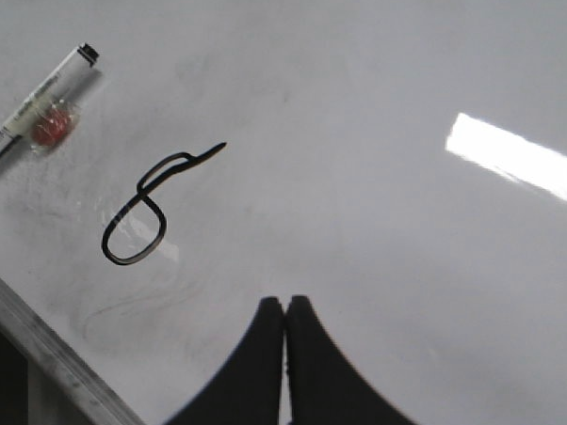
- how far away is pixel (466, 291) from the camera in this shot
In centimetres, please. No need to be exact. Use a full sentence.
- Pixel (466, 291) appears at a camera distance of 24 cm.
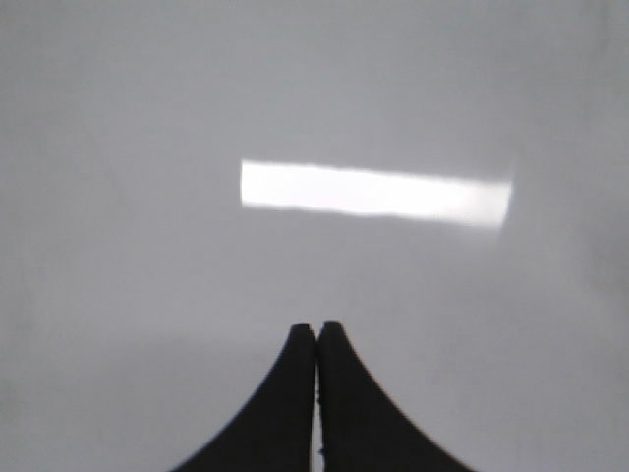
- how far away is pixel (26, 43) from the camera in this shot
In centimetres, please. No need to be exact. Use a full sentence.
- Pixel (26, 43) appears at a camera distance of 25 cm.
